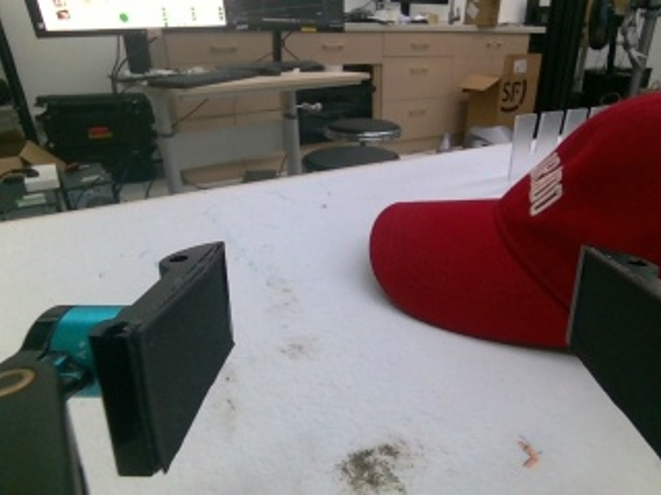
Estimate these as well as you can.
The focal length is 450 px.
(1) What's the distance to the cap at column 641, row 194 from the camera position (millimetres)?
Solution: About 185 mm
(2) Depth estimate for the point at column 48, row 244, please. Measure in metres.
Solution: About 0.339 m
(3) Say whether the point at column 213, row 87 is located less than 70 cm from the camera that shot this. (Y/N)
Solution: N
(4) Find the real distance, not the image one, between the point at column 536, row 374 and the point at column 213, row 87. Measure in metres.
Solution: About 1.422 m
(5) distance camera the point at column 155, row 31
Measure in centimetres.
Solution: About 160.1 cm
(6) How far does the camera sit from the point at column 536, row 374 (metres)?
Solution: About 0.194 m
